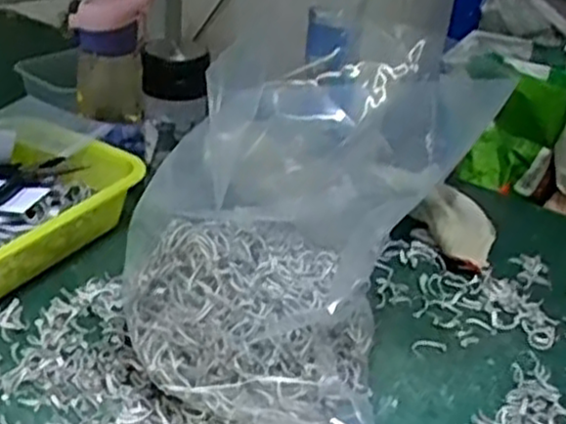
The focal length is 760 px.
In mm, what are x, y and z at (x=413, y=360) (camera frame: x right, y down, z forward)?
(113, 130, 665)

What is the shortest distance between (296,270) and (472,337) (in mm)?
179

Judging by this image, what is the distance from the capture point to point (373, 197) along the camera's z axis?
0.84 metres

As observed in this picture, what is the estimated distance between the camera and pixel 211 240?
61.1cm

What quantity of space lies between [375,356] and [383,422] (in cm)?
7.9

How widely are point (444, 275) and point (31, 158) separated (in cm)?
44.8

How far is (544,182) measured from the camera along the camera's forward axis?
6.458ft

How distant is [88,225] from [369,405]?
339 millimetres

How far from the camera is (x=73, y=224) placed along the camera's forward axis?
2.437 ft

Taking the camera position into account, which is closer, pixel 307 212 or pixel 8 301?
pixel 8 301

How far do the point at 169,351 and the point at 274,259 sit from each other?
13.0 cm

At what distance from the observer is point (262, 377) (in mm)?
579

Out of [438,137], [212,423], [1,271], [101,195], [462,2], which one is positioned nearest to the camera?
[212,423]

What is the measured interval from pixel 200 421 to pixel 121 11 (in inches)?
21.07

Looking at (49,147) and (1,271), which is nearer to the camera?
(1,271)

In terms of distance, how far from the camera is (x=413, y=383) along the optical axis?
25.15 inches

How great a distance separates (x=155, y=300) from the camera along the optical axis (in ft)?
1.95

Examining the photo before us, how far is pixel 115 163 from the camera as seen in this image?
79.9 cm

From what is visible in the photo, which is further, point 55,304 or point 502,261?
point 502,261

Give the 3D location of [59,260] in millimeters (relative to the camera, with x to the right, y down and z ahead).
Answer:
(-213, 46, 732)

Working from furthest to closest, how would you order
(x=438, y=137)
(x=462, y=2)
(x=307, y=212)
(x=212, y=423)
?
(x=462, y=2)
(x=438, y=137)
(x=307, y=212)
(x=212, y=423)

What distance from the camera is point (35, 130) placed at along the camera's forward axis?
0.84m

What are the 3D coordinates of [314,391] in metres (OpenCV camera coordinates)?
(0.024, 0.138, 0.590)
